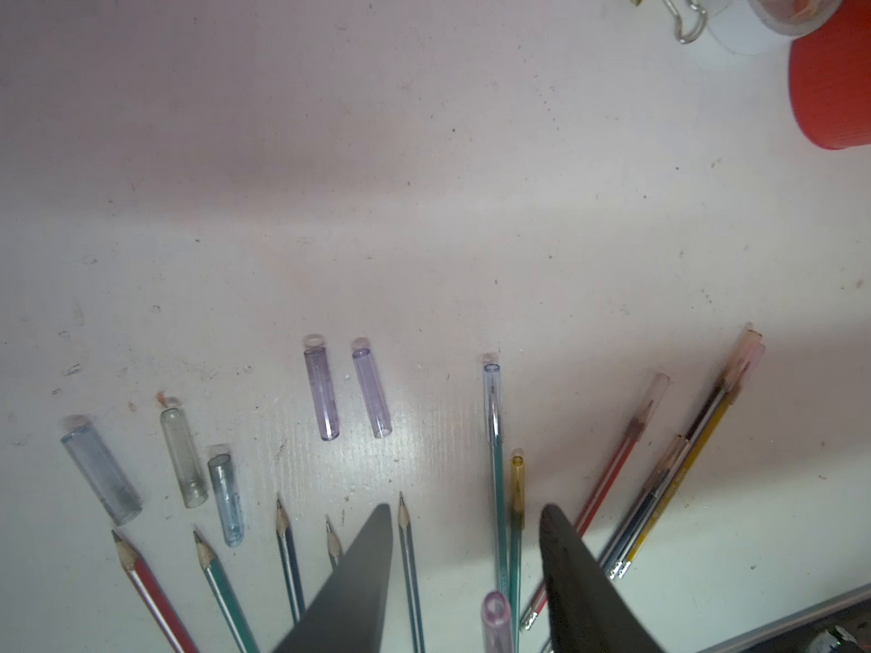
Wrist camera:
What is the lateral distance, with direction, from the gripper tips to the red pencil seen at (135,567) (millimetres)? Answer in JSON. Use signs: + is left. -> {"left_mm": 168}
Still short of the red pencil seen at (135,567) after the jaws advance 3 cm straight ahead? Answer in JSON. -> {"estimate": true}
